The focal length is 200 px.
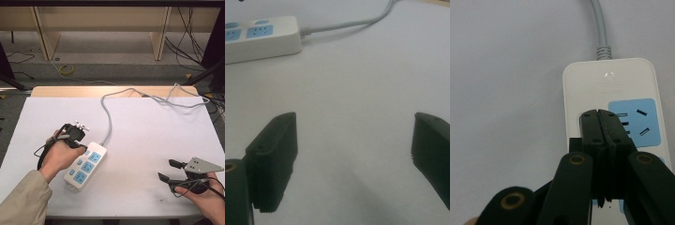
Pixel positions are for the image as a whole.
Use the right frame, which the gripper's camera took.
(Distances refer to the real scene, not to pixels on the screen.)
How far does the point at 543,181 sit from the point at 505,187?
31mm

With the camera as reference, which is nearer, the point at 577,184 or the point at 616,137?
the point at 577,184

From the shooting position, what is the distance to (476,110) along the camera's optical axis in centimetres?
18.5

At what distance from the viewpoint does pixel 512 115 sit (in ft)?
0.60

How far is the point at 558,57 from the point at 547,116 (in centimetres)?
5.7

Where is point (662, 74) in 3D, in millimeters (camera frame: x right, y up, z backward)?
(92, 35, -180)

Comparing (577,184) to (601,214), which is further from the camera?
(601,214)

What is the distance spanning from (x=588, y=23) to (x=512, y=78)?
0.09m

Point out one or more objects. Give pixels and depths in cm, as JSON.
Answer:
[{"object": "strip", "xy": [617, 78], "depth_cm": 15.2}, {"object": "blue socket", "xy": [636, 123], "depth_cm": 14.4}]

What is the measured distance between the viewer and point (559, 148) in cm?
17.3

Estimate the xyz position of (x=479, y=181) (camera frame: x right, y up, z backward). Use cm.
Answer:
(-6.7, -5.6, -17.2)

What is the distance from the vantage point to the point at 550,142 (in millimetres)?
174

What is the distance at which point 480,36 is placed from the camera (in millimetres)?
201

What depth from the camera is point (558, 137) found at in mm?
175

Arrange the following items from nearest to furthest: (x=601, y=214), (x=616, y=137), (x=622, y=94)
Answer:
(x=616, y=137)
(x=601, y=214)
(x=622, y=94)

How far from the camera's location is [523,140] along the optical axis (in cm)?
17.6

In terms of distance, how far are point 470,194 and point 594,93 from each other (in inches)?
5.06

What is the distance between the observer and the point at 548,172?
0.17 meters
